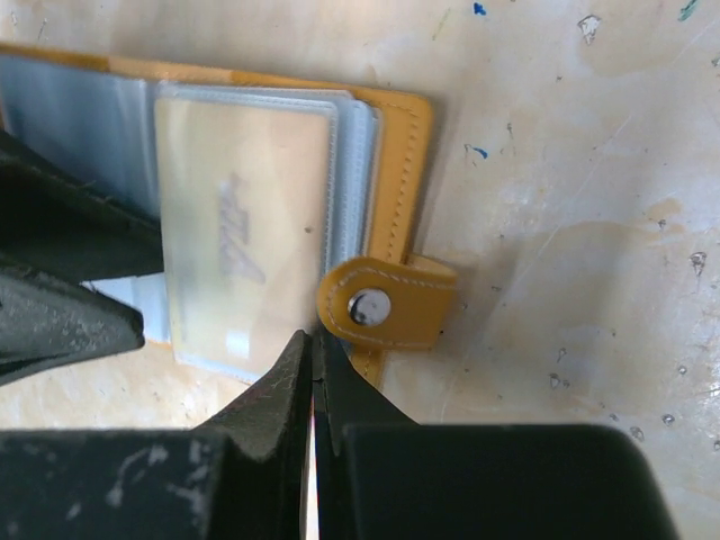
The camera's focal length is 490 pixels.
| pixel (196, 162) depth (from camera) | 5 in |
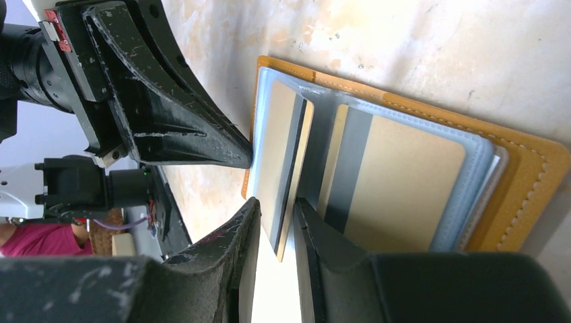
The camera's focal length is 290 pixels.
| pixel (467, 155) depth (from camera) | 3 in |
